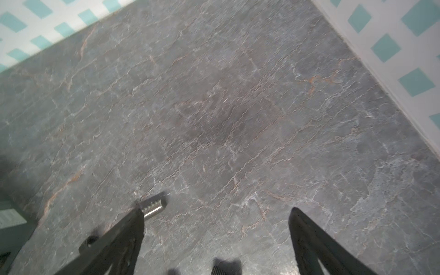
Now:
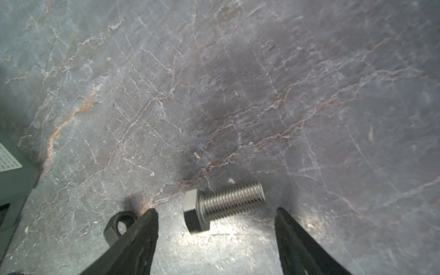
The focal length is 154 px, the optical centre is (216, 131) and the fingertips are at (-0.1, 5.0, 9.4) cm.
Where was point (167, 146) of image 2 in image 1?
[120, 191]
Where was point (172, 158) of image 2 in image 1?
[122, 197]
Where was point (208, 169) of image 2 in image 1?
[140, 199]
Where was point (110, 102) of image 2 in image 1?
[90, 173]
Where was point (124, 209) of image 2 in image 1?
[92, 237]
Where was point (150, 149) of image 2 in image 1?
[111, 195]
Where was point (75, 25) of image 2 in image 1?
[75, 136]
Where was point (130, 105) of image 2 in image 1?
[101, 173]
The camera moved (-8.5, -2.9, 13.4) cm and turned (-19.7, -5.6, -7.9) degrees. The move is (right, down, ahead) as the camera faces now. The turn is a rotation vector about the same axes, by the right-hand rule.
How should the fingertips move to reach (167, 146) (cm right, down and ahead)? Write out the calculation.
Match in image 1: (120, 191)
Lens distortion: small
Without the rotation = (120, 191) rotated by (19.7, 5.6, 7.9) degrees = (141, 123)
Parallax in x = 141 - 167 = -26 px
Pixels from centre = 141 - 216 = -75 px
Depth = (focal length * move right - pixels from centre * move ahead) / parallax = (154 * (-8.5) - (-75) * 13.4) / (-26) = (-1309 - (-1005)) / (-26) = -304 / (-26) = 11.7 cm
Right of the camera = (x - centre x) * depth / focal length = (167 - 216) * 11.7 / 154 = -3.7 cm
Down from the camera = (y - centre y) * depth / focal length = (146 - 131) * 11.7 / 154 = 1.1 cm
Offset = (right, down, depth) - fingertips = (-3.7, 1.1, 11.7) - (-0.1, 5.0, 9.4) = (-3.6, -3.9, 2.3) cm
Would the fingertips close on that exact spot? no
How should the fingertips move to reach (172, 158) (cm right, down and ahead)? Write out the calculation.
Match in image 1: (122, 197)
Lens distortion: small, but non-square pixels can throw off triangulation
Depth by eye ~ 11.8 cm
Right of the camera = (x - centre x) * depth / focal length = (172 - 216) * 11.8 / 154 = -3.4 cm
Down from the camera = (y - centre y) * depth / focal length = (158 - 131) * 11.8 / 154 = 2.1 cm
Offset = (right, down, depth) - fingertips = (-3.4, 2.1, 11.8) - (-0.1, 5.0, 9.4) = (-3.3, -2.9, 2.4) cm
Would the fingertips close on that exact spot? no
